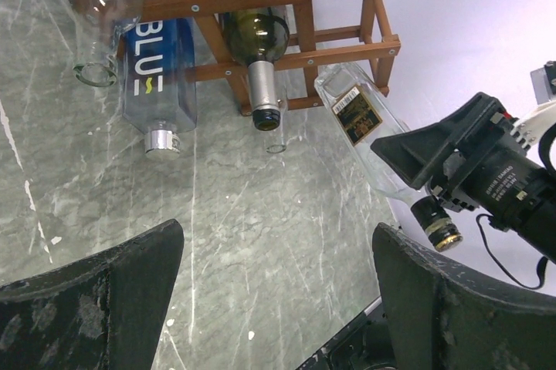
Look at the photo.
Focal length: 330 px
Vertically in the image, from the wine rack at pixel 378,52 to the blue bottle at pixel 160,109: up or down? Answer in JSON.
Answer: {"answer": "down"}
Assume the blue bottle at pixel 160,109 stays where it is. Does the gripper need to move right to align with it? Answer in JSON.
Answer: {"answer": false}
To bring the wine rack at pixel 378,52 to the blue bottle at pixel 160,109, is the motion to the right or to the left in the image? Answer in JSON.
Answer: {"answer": "left"}
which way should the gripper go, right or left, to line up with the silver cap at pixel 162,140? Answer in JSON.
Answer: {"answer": "left"}
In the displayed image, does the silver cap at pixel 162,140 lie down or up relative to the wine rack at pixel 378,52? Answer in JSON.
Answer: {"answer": "down"}
